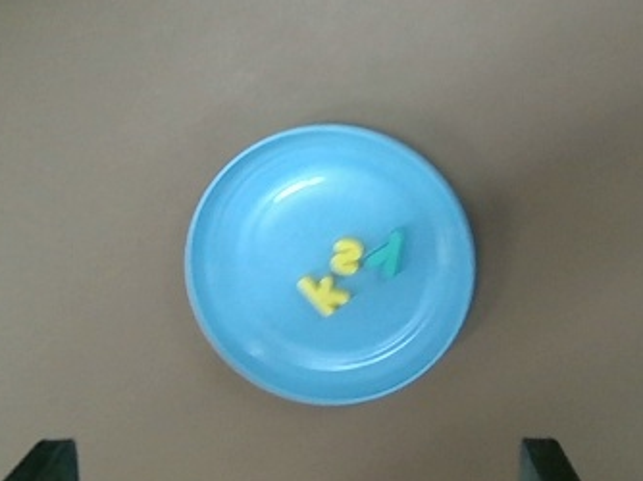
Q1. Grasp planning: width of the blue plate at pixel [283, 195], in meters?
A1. Around 0.199m, I'd say.

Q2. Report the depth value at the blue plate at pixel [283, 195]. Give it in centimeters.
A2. It's 52.2cm away.

